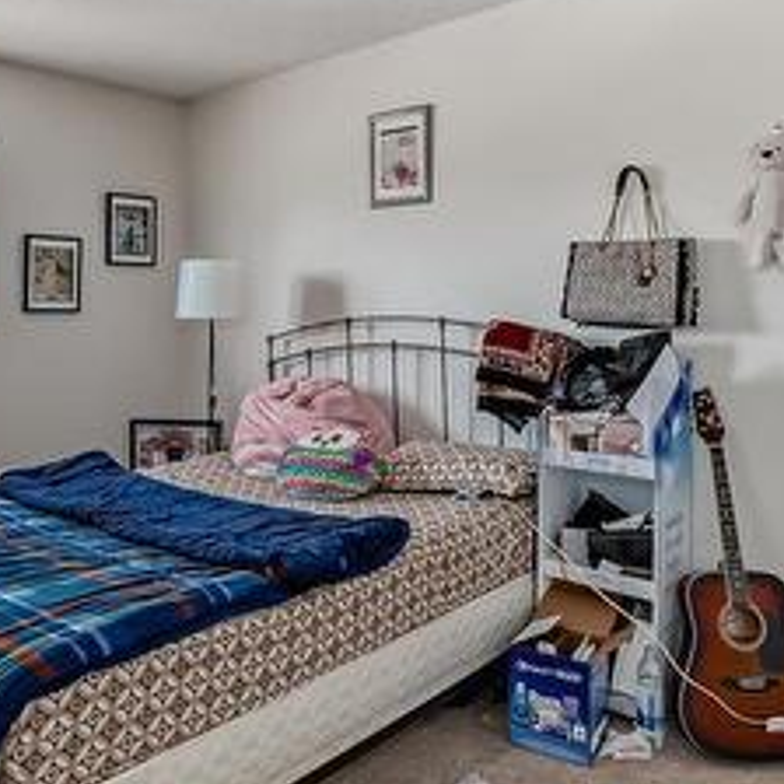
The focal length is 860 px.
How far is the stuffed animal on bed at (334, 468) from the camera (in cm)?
296.1
